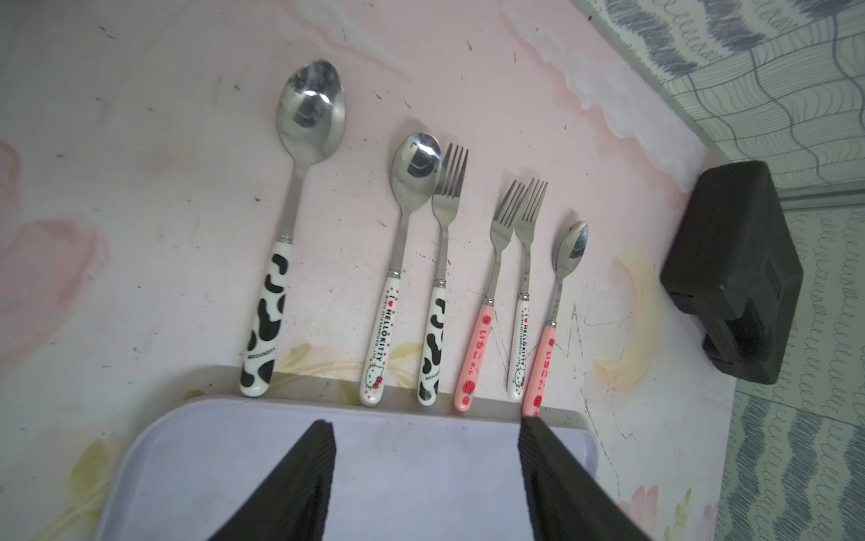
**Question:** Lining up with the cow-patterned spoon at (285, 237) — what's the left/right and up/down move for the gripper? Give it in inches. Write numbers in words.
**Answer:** left three inches / up one inch

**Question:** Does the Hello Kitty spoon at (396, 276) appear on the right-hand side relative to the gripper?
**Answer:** no

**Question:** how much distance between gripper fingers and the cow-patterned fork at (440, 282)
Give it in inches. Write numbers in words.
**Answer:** six inches

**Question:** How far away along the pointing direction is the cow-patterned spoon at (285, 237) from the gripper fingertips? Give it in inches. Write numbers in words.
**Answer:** four inches

